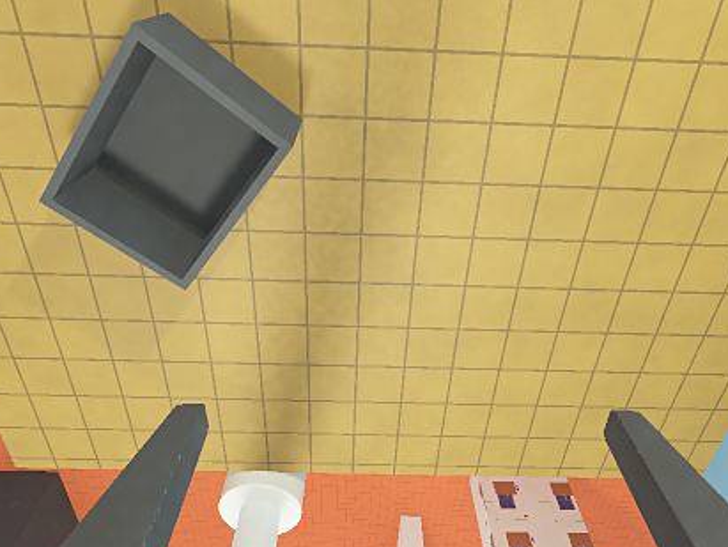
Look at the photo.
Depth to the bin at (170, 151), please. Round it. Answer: Estimated at 40 cm.
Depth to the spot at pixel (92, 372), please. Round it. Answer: Estimated at 50 cm.
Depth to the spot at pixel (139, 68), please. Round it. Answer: Estimated at 34 cm.
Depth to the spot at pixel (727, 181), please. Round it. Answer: Estimated at 41 cm.
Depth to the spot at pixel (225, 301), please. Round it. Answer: Estimated at 46 cm.
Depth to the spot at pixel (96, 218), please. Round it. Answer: Estimated at 36 cm.
